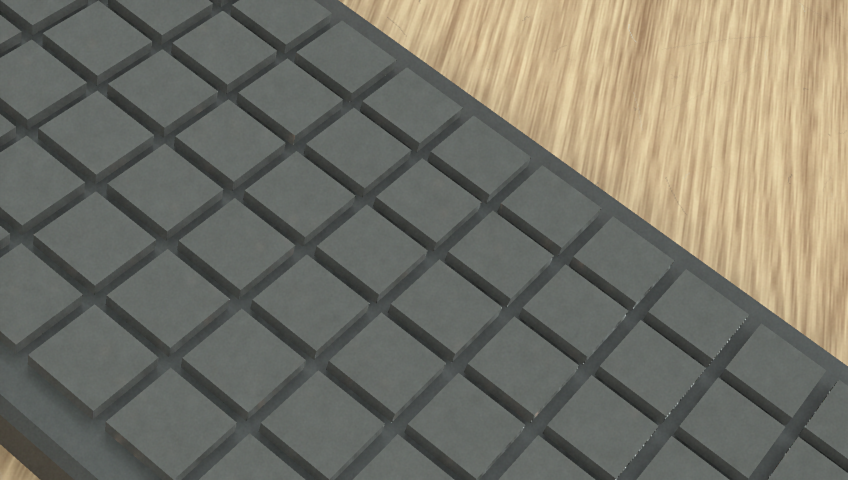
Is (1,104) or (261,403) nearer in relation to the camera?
(261,403)

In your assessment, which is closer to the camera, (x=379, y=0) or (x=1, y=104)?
(x=1, y=104)

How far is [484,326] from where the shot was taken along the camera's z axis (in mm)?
281

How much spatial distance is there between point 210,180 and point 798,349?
126 mm

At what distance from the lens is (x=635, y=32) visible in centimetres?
37.3

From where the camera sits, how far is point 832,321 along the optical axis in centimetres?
32.5

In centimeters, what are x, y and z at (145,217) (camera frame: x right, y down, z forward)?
(-5.4, -0.4, 27.8)

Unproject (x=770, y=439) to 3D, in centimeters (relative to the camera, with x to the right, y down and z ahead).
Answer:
(6.7, 3.9, 27.9)

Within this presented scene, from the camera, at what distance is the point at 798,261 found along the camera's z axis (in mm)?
335

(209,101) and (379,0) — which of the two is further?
(379,0)

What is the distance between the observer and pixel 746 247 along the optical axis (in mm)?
334

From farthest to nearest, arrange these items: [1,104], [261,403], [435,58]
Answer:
[435,58], [1,104], [261,403]

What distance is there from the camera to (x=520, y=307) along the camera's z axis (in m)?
0.289

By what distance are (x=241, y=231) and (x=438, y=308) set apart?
4.1 centimetres

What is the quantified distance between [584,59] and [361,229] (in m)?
0.100

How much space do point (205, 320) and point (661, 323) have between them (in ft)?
0.302

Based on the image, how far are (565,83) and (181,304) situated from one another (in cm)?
12.9

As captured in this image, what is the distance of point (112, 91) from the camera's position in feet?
0.974

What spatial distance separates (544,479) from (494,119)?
9.2 cm

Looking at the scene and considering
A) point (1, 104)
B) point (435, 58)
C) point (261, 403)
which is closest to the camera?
point (261, 403)

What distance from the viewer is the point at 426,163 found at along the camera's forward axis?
303 millimetres

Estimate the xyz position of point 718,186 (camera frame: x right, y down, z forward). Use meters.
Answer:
(0.070, -0.013, 0.344)

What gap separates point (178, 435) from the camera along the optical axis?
0.249 metres
